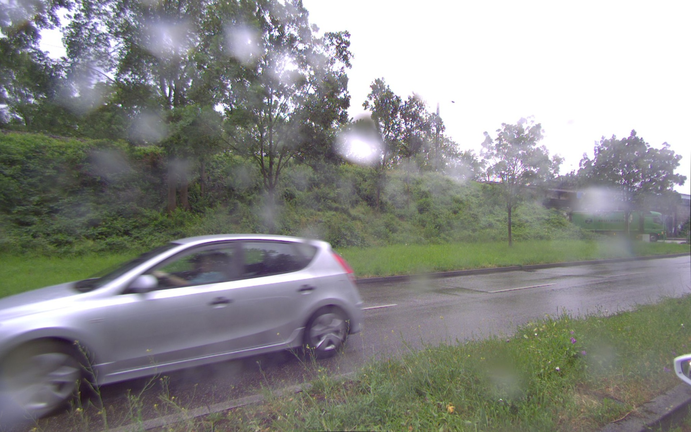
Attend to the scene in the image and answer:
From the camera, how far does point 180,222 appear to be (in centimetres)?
1654

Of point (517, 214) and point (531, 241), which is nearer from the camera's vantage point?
point (531, 241)

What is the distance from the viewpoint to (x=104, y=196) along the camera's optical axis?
16186 mm

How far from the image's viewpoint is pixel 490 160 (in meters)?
21.4

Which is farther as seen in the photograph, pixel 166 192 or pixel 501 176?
pixel 501 176

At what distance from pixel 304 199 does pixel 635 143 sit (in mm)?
25901

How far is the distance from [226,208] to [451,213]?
1576 centimetres

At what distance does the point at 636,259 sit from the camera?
20903mm

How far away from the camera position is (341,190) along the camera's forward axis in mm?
22642

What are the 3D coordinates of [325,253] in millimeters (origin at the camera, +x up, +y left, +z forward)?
(-578, 381, 6005)

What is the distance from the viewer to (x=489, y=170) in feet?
70.9

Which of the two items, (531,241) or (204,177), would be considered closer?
(204,177)

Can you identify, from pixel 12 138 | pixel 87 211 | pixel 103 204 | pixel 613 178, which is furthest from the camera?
pixel 613 178

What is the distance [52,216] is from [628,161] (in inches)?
1384

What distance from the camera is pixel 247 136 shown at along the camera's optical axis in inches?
448

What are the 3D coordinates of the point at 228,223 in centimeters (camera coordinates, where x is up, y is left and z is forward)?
(-22, 572, 1696)

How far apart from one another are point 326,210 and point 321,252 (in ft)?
49.8

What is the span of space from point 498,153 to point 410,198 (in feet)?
28.7

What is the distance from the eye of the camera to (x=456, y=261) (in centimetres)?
1360

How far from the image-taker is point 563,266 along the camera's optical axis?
1695cm

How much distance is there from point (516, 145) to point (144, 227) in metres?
18.7

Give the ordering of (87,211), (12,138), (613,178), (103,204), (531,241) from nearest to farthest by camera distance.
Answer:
(87,211)
(103,204)
(12,138)
(531,241)
(613,178)

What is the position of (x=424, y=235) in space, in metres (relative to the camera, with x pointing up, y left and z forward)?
(-0.93, -4.39, 20.45)
